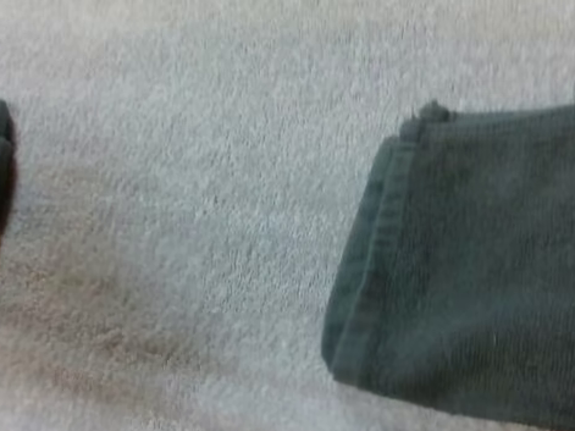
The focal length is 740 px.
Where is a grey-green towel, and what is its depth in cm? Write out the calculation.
Location: (492, 296)
Edges: (470, 415), (535, 111)
Apparent span = √((535 - 470)² + (415 - 111)²) = 311 px
Actual span ≈ 15.5 cm
Distance from the camera = focal length × actual span / apparent span = 740 × 15.5 / 311 = 36.9 cm
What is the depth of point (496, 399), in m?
0.35
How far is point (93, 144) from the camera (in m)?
0.48
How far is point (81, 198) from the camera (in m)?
0.48
